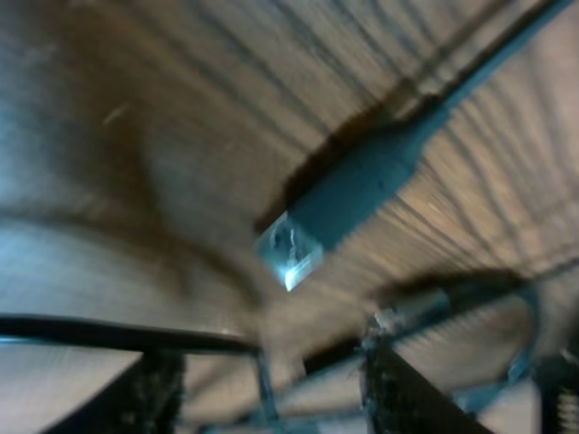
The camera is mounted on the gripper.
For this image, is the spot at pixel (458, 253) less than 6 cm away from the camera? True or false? false
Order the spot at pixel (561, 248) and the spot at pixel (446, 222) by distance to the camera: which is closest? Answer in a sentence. For the spot at pixel (561, 248) versus the spot at pixel (446, 222), closer to the camera is the spot at pixel (446, 222).
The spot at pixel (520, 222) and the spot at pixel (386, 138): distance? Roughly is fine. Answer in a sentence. From the spot at pixel (520, 222) to the spot at pixel (386, 138) it is 8 cm.
